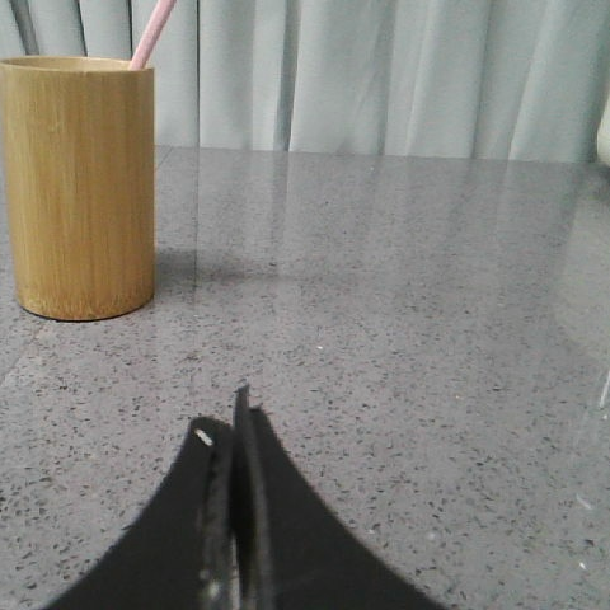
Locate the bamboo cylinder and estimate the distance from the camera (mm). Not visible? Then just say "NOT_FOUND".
(76, 186), 313 mm
